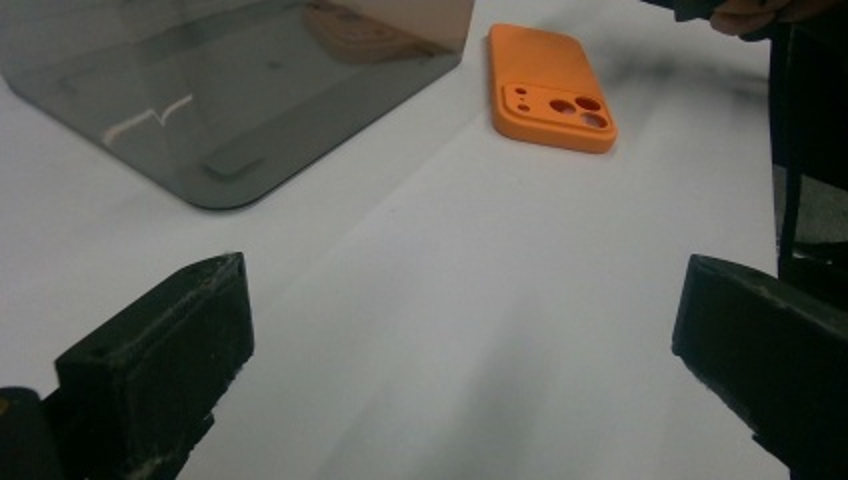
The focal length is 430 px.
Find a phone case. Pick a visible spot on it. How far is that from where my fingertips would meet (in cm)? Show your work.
Where the fingertips would meet: at (463, 264), depth: about 11.2 cm
Phone case: at (551, 87), depth: about 28.0 cm
Ahead = object depth - fingertip depth = 28.0 - 11.2 = 16.8 cm
Right of the fingertips: about 7.3 cm
Down from the fingertips: about -10.5 cm
Straight-line distance = sqrt(ahead^2 + right^2 + down^2) = sqrt(16.8^2 + 7.3^2 + (-10.5)^2) = 21.1 cm
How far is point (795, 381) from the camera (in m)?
0.064
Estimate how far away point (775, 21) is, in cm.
30.1
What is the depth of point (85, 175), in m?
0.187
